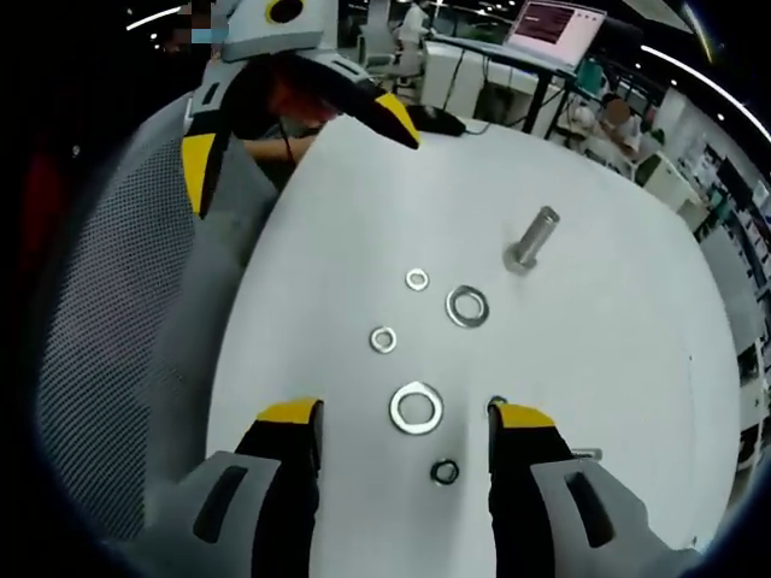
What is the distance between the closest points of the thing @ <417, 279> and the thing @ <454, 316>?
Around 1.8 centimetres
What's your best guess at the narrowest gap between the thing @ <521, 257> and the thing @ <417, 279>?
Around 8.0 centimetres
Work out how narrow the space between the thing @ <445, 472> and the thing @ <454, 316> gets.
Around 9.7 centimetres
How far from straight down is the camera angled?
Around 30 degrees
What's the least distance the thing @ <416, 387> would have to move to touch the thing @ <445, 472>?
Around 2.0 centimetres
